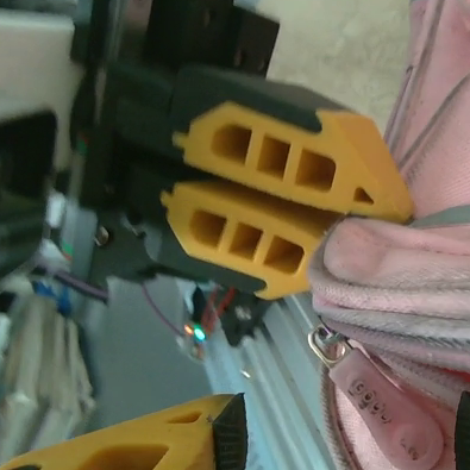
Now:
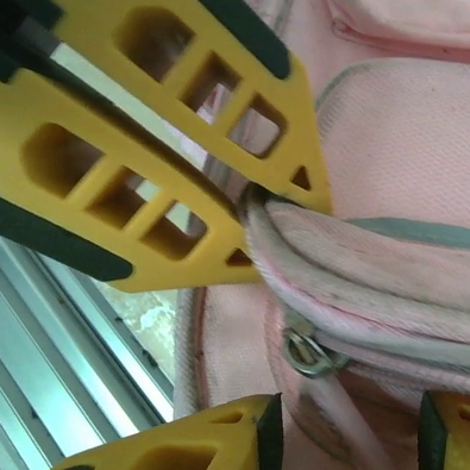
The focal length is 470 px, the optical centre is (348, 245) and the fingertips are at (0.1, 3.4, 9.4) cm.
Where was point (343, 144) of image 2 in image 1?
[445, 148]
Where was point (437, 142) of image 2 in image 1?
out of view
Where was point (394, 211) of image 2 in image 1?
out of view
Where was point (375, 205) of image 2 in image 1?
[458, 197]
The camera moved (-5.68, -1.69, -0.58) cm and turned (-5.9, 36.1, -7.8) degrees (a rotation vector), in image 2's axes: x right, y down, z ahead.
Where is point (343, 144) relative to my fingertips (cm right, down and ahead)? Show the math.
Same point in image 1: (445, 148)
Lens distortion: small
Corrected for the turn = (445, 148) rotated by (5.9, -36.1, 7.8) degrees = (152, 80)
Parallax in x = 152 − 343 = -191 px
Pixels from centre = 152 − 348 = -196 px
Depth = (focal length × move right − pixels from centre × move ahead) ÷ parallax = (470 × (-5.68) − (-196) × (-0.58)) ÷ (-191) = (-2669.6 − 113.68) ÷ (-191) = -2783.28 ÷ (-191) = 14.6 cm
Right of the camera = (x − centre x) × depth ÷ focal length = (343 − 348) × 14.6 ÷ 470 = -0.2 cm
Down from the camera = (y − centre y) × depth ÷ focal length = (144 − 245) × 14.6 ÷ 470 = -3.1 cm
Offset = (right, down, depth) − fingertips = (-0.2, -3.1, 14.6) − (0.1, 3.4, 9.4) = (-0.3, -6.5, 5.2) cm
Is that point where the fingertips would close? no
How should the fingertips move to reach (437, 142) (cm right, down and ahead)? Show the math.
Same point in image 1: out of view, so can't triangulate
Depth ≈ 14.2 cm
Right of the camera = (x − centre x) × depth ÷ focal length = (437 − 348) × 14.2 ÷ 470 = 2.7 cm
Down from the camera = (y − centre y) × depth ÷ focal length = (142 − 245) × 14.2 ÷ 470 = -3.1 cm
Offset = (right, down, depth) − fingertips = (2.7, -3.1, 14.2) − (0.1, 3.4, 9.4) = (2.6, -6.5, 4.8) cm
Is that point where the fingertips would close? no
